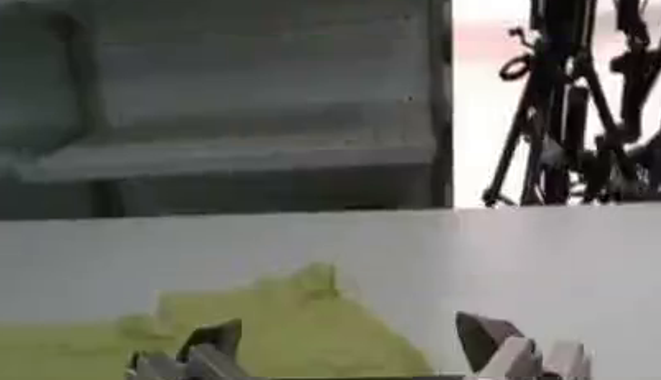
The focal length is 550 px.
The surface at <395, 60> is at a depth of 1.354 m.
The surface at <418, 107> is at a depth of 1.321 m.
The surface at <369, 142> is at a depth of 1.092 m.
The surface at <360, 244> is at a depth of 0.522 m.
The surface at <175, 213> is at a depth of 1.534 m.
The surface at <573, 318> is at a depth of 0.375 m.
